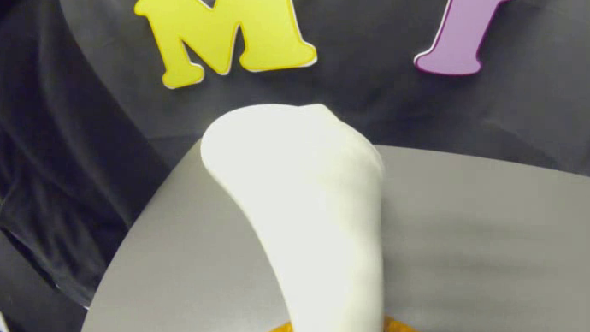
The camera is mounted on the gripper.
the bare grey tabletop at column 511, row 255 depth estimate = 16.5 cm
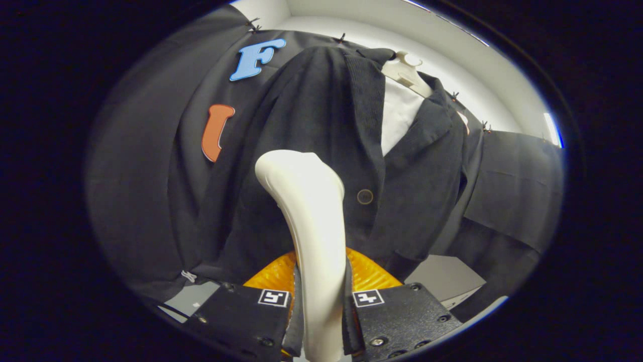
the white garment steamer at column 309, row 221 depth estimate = 11.2 cm
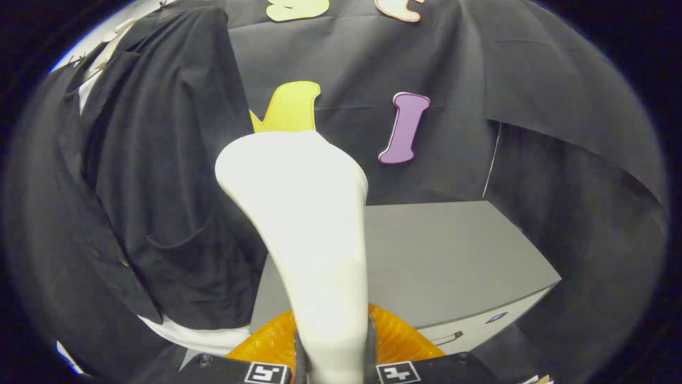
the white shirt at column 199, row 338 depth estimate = 30.3 cm
